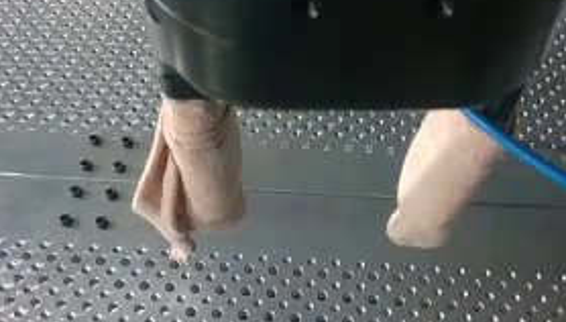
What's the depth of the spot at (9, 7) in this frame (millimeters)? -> 712
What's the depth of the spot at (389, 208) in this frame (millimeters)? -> 533
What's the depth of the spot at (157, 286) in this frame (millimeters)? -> 487
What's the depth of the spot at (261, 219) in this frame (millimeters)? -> 527
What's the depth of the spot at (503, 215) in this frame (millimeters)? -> 529
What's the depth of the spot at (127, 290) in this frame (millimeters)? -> 484
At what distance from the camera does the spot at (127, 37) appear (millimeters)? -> 679
